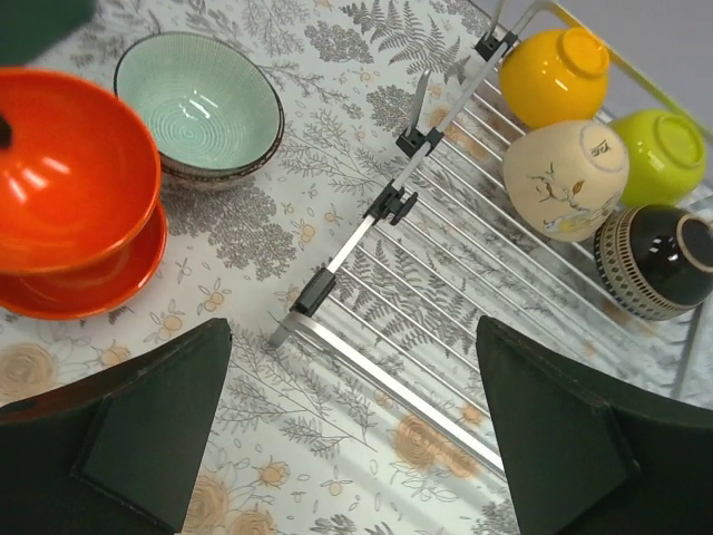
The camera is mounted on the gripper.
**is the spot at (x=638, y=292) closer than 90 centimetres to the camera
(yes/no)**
Yes.

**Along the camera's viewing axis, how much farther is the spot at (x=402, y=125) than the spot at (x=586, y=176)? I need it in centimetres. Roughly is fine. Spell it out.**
Nine centimetres.

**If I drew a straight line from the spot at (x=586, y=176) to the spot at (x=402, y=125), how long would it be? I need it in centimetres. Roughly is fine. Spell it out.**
Eighteen centimetres.

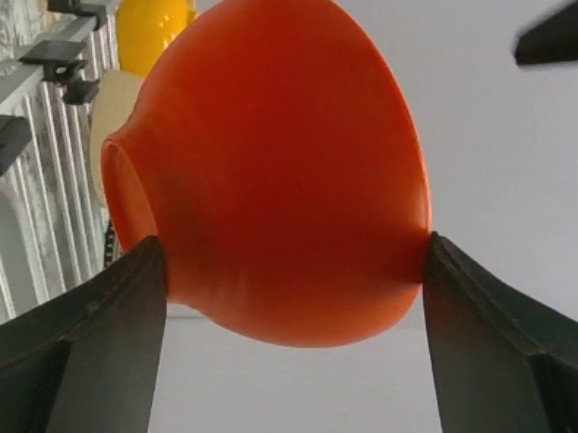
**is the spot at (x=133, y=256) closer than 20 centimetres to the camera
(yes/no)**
Yes.

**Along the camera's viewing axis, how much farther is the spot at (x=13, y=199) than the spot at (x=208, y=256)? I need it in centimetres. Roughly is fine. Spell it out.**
Six centimetres.

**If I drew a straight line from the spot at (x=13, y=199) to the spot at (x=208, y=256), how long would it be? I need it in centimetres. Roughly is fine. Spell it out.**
Nine centimetres.

